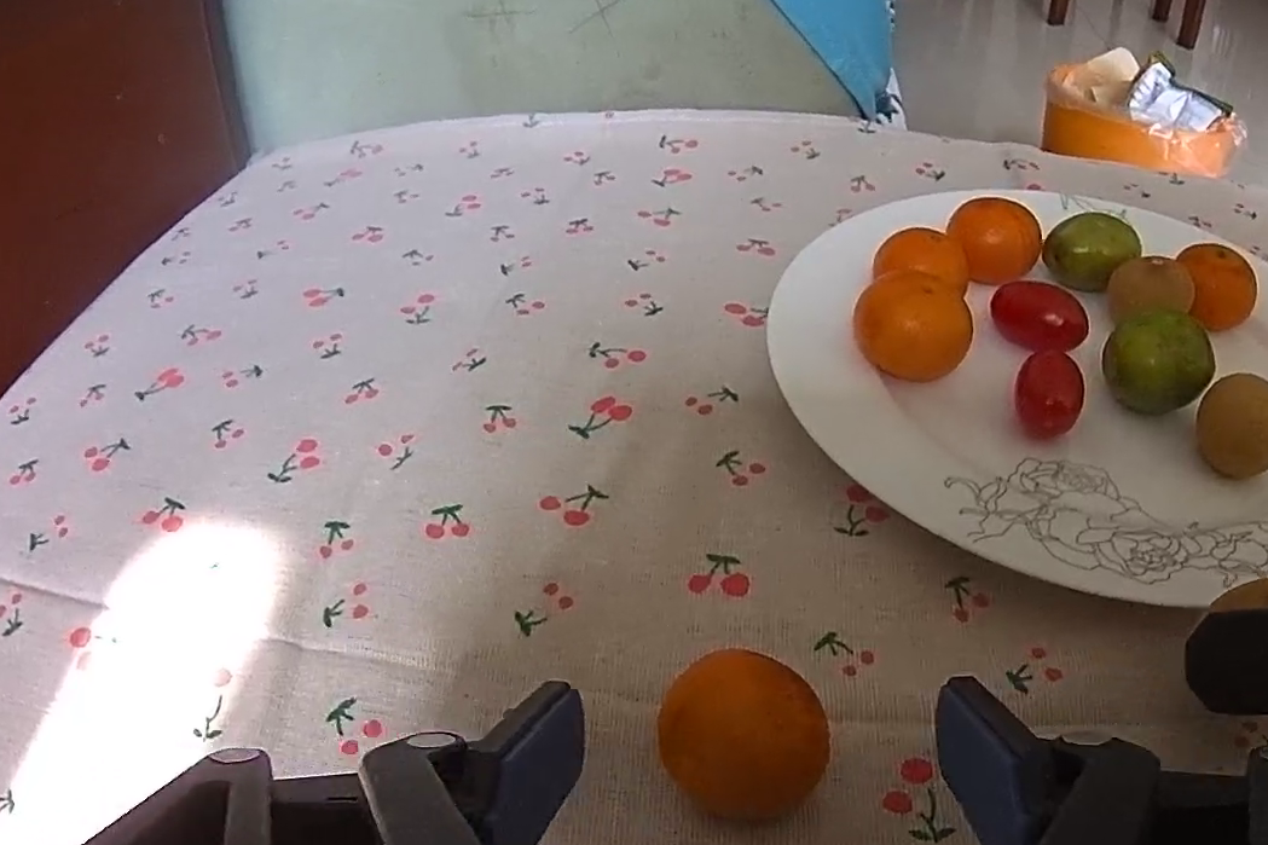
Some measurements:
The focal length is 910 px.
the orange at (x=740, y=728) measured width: 3.1 cm
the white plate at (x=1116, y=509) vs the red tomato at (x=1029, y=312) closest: the white plate
